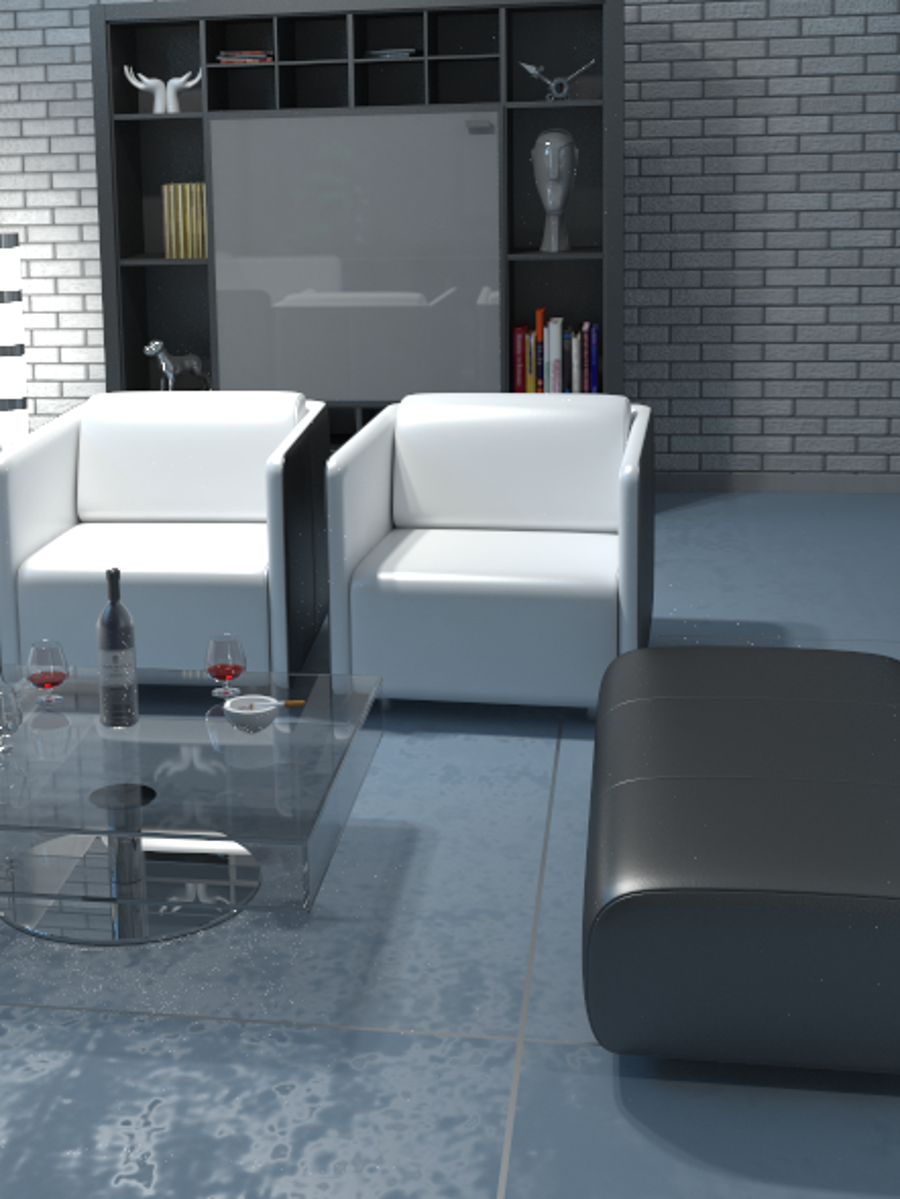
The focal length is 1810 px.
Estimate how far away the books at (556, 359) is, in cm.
664.5
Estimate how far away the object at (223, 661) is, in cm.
375.3
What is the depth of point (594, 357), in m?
6.61
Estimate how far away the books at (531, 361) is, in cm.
666.1
